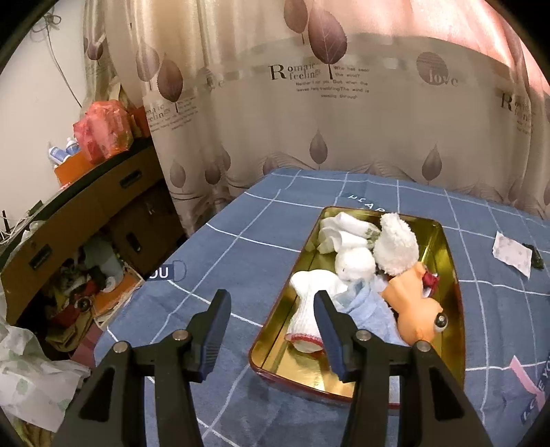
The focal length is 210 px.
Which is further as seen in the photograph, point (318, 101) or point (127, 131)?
point (127, 131)

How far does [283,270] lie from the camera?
273 mm

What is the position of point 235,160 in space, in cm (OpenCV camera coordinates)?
(-10.0, -21.4, 55.4)

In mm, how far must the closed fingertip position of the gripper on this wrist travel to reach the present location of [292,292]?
68

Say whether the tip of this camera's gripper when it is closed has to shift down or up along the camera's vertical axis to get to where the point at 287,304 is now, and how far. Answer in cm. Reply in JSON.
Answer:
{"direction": "down", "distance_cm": 2.8}

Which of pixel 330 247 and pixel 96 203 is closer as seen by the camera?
pixel 330 247

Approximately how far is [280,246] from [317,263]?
0.069m

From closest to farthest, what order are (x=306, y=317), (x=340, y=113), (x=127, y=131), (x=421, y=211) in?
1. (x=306, y=317)
2. (x=421, y=211)
3. (x=340, y=113)
4. (x=127, y=131)

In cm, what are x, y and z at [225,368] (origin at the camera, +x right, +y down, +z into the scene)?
(-4.4, 12.8, 17.4)

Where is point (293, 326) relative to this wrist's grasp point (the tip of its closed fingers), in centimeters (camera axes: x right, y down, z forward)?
(1.9, 4.1, 3.7)

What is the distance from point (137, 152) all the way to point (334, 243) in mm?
710

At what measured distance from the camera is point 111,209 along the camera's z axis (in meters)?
0.542

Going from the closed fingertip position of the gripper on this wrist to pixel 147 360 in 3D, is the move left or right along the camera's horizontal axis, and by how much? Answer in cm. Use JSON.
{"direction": "left", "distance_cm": 4.9}

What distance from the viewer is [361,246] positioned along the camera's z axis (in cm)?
22.5

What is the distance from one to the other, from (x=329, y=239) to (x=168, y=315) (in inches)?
8.81

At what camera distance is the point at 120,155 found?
1.750 ft

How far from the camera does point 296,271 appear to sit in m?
0.207

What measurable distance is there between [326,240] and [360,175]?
277mm

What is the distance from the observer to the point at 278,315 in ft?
0.577

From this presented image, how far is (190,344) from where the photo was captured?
0.071m

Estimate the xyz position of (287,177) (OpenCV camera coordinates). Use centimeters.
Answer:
(4.0, -14.5, 50.0)

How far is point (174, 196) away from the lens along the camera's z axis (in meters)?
0.599

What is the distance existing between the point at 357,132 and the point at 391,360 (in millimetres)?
467

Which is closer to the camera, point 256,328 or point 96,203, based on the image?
point 256,328

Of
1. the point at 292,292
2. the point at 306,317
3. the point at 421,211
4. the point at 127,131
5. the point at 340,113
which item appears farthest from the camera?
the point at 127,131

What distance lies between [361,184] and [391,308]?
32.7cm

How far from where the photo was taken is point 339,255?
8.08 inches
